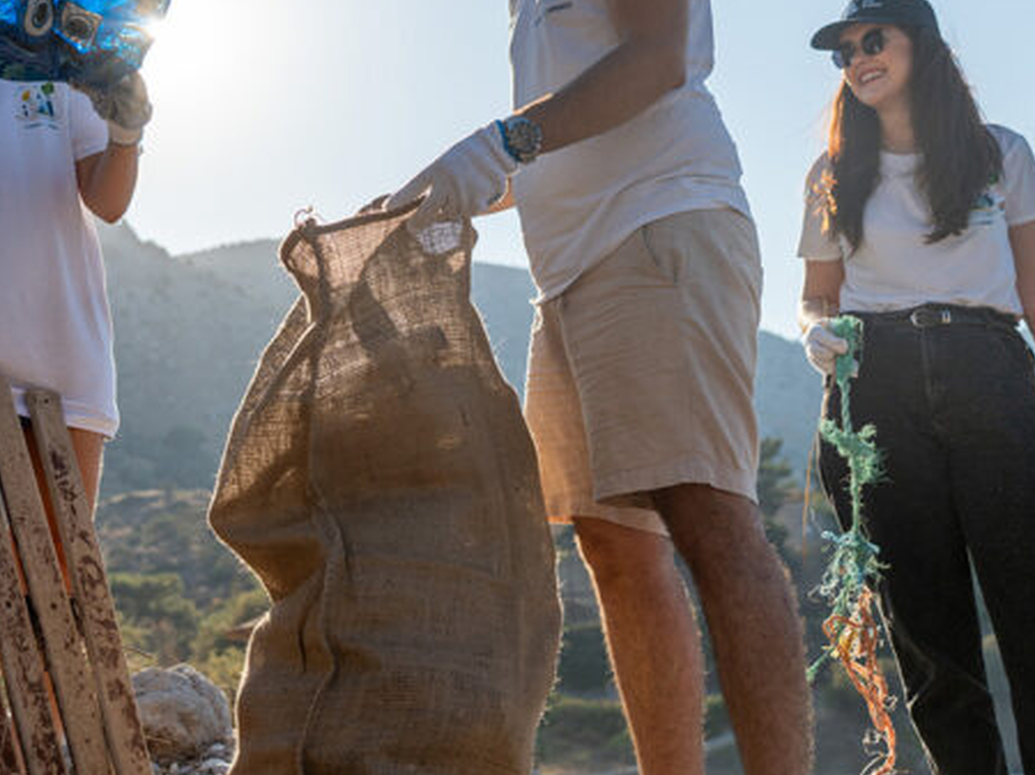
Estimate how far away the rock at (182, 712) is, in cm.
352.5
